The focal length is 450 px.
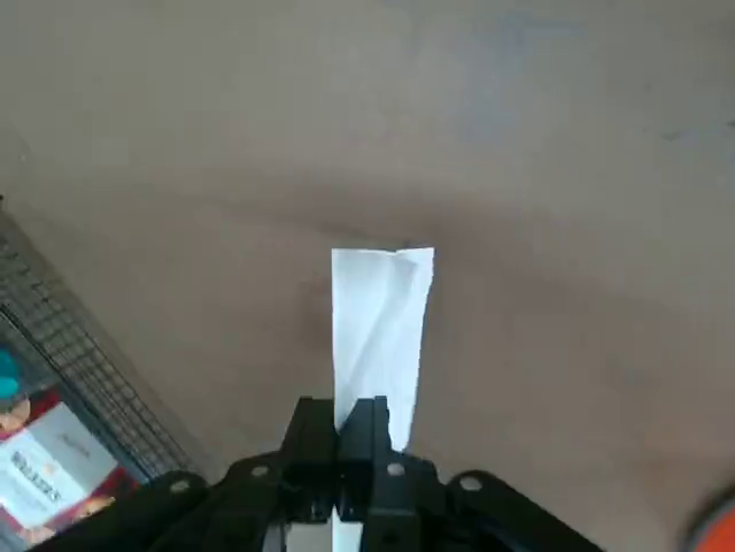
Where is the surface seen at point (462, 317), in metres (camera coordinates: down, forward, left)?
(0.029, 0.342, -0.070)

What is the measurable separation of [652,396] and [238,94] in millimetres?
386

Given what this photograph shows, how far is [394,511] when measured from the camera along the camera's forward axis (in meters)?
0.085

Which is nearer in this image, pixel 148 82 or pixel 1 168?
pixel 148 82

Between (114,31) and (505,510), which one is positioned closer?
(505,510)

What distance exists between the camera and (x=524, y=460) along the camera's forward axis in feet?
1.241

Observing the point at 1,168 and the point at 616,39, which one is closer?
the point at 616,39

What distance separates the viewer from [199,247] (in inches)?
13.42

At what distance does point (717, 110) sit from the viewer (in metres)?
0.284

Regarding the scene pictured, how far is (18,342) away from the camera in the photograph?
380 millimetres

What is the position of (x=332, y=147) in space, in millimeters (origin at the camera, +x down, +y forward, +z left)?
(-93, 310, 27)

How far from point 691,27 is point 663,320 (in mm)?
195

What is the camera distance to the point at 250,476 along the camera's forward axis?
0.324ft

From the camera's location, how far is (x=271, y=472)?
101 millimetres

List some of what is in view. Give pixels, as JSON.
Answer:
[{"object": "tissue", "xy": [381, 334]}]

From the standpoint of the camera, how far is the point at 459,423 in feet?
1.219

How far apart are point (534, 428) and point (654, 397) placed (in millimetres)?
96

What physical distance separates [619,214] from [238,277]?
0.928 ft
